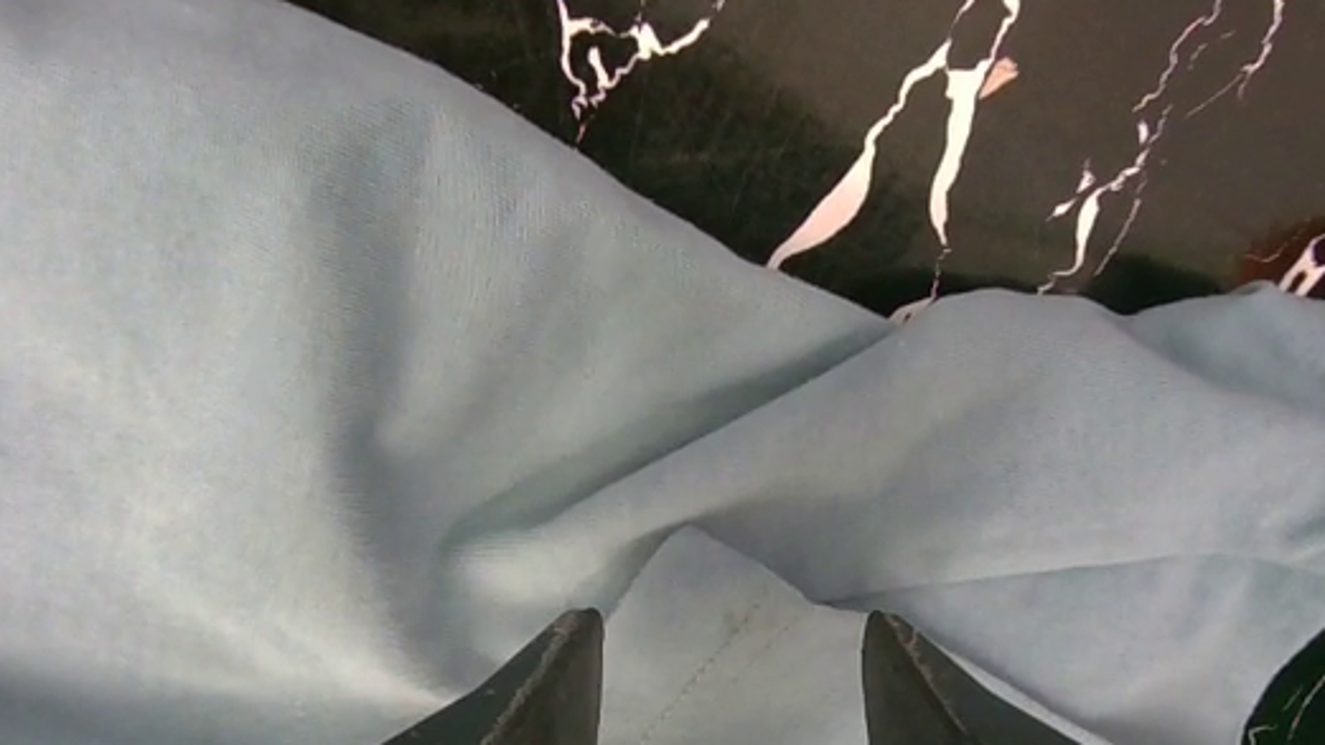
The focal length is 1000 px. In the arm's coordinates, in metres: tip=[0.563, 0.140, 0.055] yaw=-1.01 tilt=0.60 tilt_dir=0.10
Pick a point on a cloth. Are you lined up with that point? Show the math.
Cloth: at (319, 387)
Spot straight below the gripper: (693, 575)
Gap right in the picture ≈ -0.054 m
Gap up in the picture ≈ 0.038 m
Picture right, in the arm's axes = (cos(yaw), sin(yaw)) = (cos(-1.01), sin(-1.01)) = (0.532, -0.847)
Picture up, in the arm's axes = (-sin(yaw), cos(yaw)) = (0.847, 0.532)
Move = gap right × picture right + gap up × picture up = -0.054 × (0.532, -0.847) + 0.038 × (0.847, 0.532) = (0.003, 0.066) m
Target = tip + move = (0.563, 0.140) + (0.003, 0.066) = (0.566, 0.206) m
Distance to move = √(0.003² + 0.066²) = 0.066 m
Lined up (within 0.02 m)? 0.066 ≥ 0.02, so no
